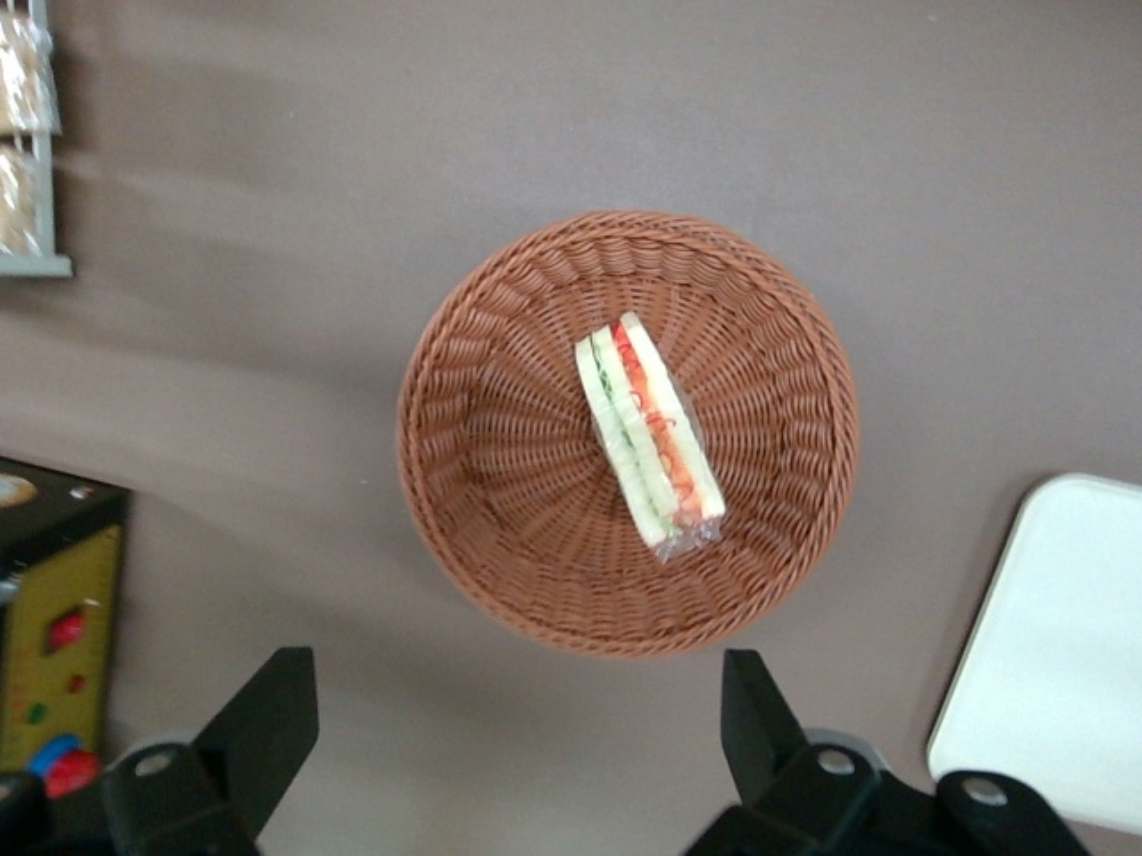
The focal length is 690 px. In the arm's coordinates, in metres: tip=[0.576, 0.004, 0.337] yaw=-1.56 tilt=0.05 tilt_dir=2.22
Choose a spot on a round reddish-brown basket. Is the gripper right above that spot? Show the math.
Round reddish-brown basket: pixel (513, 494)
Where the gripper would land: (573, 423)
Offset right in the picture ≈ -0.044 m
Offset up in the picture ≈ -0.053 m
Picture right, in the arm's axes = (cos(yaw), sin(yaw)) = (cos(-1.56), sin(-1.56)) = (0.011, -1.000)
Picture up, in the arm's axes = (-sin(yaw), cos(yaw)) = (1.000, 0.011)
Move = offset right × picture right + offset up × picture up = -0.044 × (0.011, -1.000) + (-0.053) × (1.000, 0.011) = (-0.053, 0.043) m
New position = tip + move = (0.576, 0.004) + (-0.053, 0.043) = (0.523, 0.047) m
Distance to move = √((-0.053)² + 0.043²) = 0.068 m
Lined up (within 0.02 m)? 0.068 ≥ 0.02, so no
